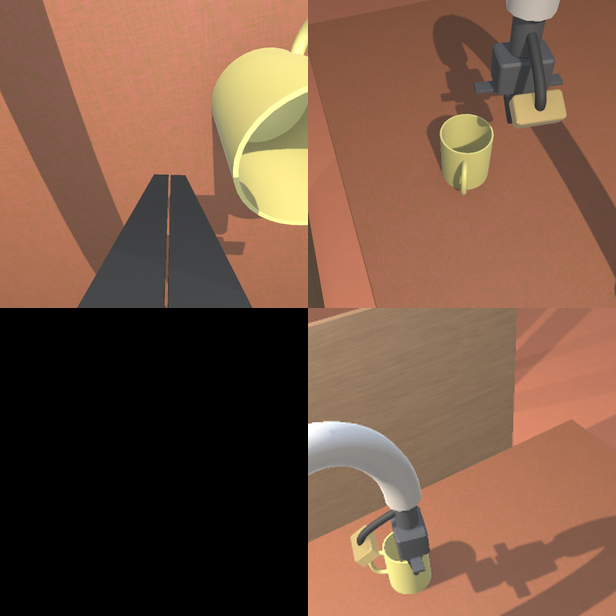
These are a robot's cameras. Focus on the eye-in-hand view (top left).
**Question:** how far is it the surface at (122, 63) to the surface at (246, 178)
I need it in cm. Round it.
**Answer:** 14 cm or so.

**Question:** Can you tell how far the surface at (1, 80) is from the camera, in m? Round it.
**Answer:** Somewhere near 0.23 m.

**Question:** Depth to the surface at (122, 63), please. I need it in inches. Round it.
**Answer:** The camera is 8 in from the surface at (122, 63).

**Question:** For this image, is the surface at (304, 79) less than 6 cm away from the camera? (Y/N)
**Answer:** N

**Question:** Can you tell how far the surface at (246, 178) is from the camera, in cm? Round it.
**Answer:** That's 16 cm.

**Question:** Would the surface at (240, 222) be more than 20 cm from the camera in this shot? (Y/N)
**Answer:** Y

